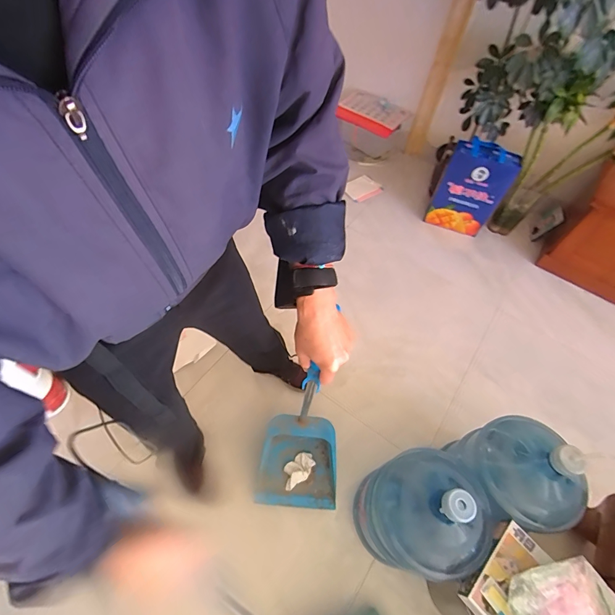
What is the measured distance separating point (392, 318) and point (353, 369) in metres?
0.267

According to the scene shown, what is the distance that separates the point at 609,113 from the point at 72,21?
180.8 cm

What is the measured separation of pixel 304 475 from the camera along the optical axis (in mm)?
1048

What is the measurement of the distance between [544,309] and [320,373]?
54.63 inches

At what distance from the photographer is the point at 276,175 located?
1.266 ft

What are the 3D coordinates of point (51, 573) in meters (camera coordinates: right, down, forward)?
(-0.213, 0.222, 0.288)

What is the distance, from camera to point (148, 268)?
0.847 feet

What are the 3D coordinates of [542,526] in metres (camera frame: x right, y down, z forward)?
(0.520, 0.484, 0.765)

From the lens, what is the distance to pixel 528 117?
4.276ft

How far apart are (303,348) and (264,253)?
1101mm

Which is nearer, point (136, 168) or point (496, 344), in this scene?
point (136, 168)

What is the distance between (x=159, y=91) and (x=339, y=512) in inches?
46.35

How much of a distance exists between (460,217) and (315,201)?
1451mm

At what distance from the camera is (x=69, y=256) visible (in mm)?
208

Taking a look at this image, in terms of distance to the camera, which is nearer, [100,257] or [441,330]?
[100,257]

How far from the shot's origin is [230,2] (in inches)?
7.65

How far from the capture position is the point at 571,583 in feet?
2.175

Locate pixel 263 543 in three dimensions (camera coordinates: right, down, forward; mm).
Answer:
(-132, 714, 1048)

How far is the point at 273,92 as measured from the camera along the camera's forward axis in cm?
25.3

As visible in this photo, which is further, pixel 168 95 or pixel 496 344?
pixel 496 344

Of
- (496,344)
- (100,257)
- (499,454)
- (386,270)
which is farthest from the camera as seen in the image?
(386,270)

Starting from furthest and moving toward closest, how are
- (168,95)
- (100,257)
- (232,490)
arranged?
1. (232,490)
2. (100,257)
3. (168,95)

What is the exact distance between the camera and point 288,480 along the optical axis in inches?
41.67
